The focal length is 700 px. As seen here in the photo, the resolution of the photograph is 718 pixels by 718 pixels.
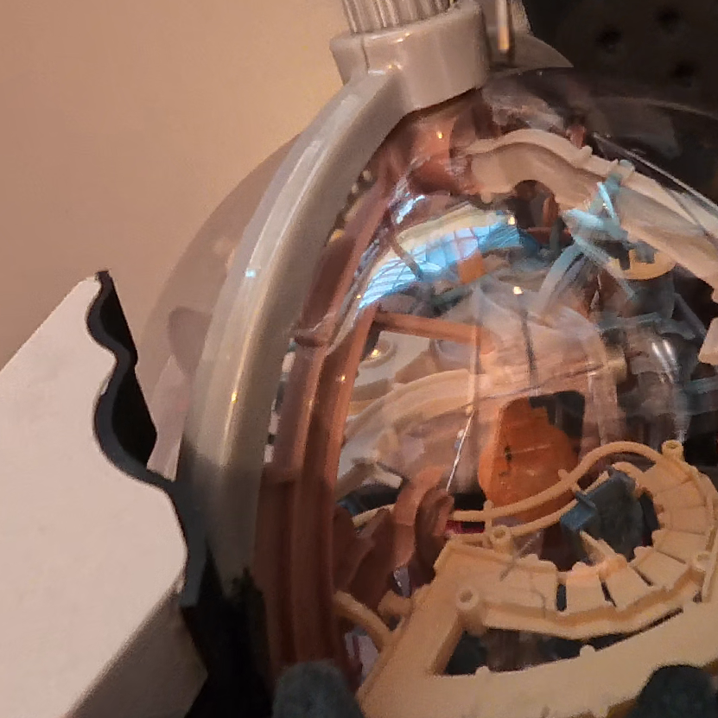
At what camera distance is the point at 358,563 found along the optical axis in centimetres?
12.3

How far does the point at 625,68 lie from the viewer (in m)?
0.24

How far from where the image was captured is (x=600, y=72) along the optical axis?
24.7 cm

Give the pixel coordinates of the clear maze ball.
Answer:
(534,396)

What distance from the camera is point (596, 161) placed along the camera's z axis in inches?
4.68

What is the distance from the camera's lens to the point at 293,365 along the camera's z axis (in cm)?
11.5
